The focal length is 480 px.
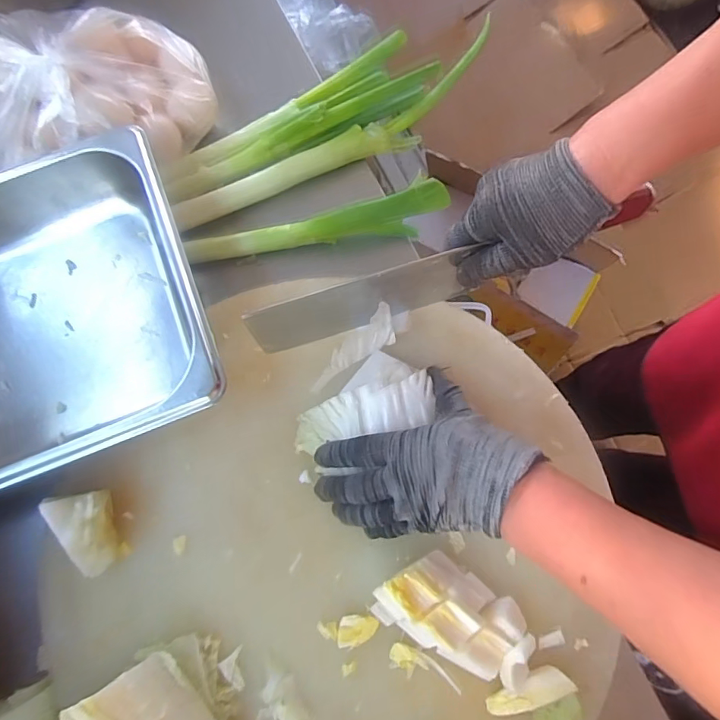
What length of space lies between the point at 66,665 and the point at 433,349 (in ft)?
1.288

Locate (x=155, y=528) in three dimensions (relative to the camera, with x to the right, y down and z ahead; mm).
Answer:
(-170, 140, 403)

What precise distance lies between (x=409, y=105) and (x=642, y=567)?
0.453 meters

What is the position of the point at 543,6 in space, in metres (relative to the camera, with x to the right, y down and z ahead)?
(0.512, -0.986, 1.353)

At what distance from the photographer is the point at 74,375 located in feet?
1.421

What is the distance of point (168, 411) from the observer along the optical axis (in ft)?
1.166

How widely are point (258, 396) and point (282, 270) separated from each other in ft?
0.462

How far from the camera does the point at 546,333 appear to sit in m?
0.885

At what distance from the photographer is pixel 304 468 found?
410 mm

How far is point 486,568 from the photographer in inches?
15.34

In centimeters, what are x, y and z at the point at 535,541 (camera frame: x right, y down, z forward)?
(11.1, 11.4, 30.5)

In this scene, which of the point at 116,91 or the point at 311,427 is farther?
the point at 116,91

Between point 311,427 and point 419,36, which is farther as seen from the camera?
point 419,36

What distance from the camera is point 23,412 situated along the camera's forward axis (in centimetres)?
42.8

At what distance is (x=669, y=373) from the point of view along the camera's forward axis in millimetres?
557

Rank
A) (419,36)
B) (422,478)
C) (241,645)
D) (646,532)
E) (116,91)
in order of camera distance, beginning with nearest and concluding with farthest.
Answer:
(646,532) < (422,478) < (241,645) < (116,91) < (419,36)

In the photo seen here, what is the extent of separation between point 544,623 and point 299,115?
0.492m

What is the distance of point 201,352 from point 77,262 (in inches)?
7.51

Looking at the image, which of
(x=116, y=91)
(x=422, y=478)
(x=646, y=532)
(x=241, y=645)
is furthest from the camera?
(x=116, y=91)

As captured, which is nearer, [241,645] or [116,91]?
[241,645]

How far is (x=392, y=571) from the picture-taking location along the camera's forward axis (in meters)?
0.390

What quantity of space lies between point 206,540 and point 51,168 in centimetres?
34.6

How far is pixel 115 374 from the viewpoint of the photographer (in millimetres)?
429
